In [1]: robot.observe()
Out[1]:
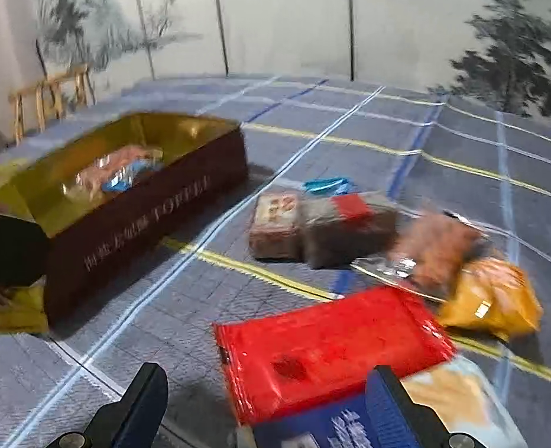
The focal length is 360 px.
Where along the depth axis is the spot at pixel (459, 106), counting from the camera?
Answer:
around 50.2 cm
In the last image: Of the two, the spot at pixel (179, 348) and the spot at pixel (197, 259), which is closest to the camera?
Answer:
the spot at pixel (179, 348)
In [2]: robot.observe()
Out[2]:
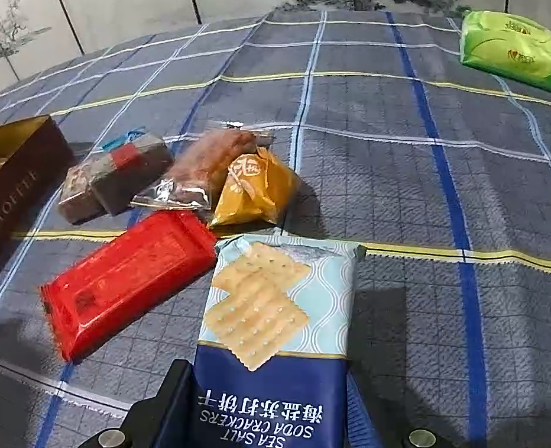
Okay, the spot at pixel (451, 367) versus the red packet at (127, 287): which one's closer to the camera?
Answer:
the spot at pixel (451, 367)
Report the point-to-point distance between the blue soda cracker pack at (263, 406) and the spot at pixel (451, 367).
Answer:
around 9.5 cm
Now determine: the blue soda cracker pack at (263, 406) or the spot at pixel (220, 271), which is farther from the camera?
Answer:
the spot at pixel (220, 271)
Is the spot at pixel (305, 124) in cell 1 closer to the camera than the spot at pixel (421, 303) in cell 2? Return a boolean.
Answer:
false
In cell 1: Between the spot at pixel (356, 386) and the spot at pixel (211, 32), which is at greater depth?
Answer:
the spot at pixel (211, 32)
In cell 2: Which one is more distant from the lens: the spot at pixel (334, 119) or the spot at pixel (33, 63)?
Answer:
the spot at pixel (33, 63)
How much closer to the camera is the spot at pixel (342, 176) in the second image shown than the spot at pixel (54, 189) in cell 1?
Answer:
9.5 cm
